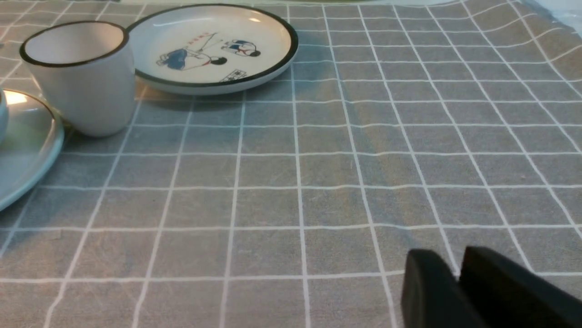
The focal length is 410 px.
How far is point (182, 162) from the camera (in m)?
0.33
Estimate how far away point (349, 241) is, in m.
0.27
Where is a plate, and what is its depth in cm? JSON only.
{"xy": [213, 49], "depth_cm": 45.1}
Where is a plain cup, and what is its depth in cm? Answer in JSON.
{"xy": [73, 71], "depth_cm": 28.9}
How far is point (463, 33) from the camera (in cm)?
50.4
